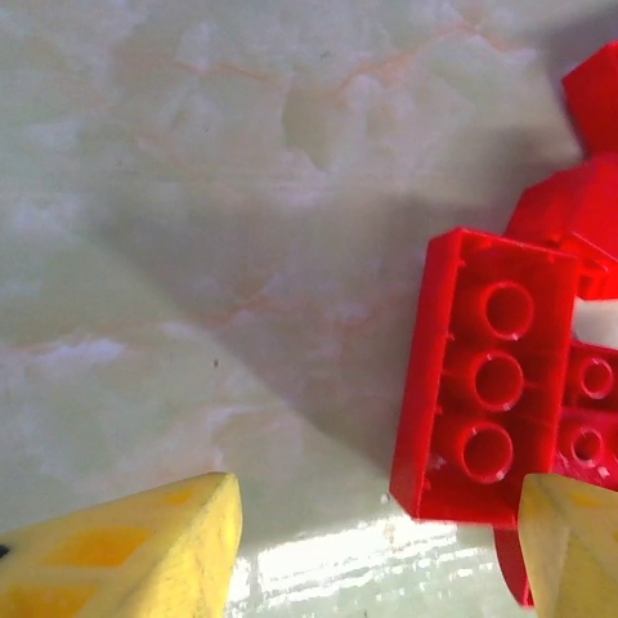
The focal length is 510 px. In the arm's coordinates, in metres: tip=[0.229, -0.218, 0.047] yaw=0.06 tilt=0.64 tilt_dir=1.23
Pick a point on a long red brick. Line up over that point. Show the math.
Long red brick: at (484, 372)
Spot straight below the gripper: (344, 436)
Offset right in the image ≈ 0.029 m
Offset up in the image ≈ 0.017 m
Image right, in the arm's axes = (cos(yaw), sin(yaw)) = (cos(0.06), sin(0.06)) = (0.998, 0.060)
Image up, in the arm's axes = (-sin(yaw), cos(yaw)) = (-0.060, 0.998)
Move = offset right × image right + offset up × image up = 0.029 × (0.998, 0.060) + 0.017 × (-0.060, 0.998) = (0.028, 0.019) m
Goal = tip + move = (0.229, -0.218) + (0.028, 0.019) = (0.257, -0.199) m
Distance to move = √(0.028² + 0.019²) = 0.034 m
Already lined up (within 0.02 m)? 0.034 ≥ 0.02, so no
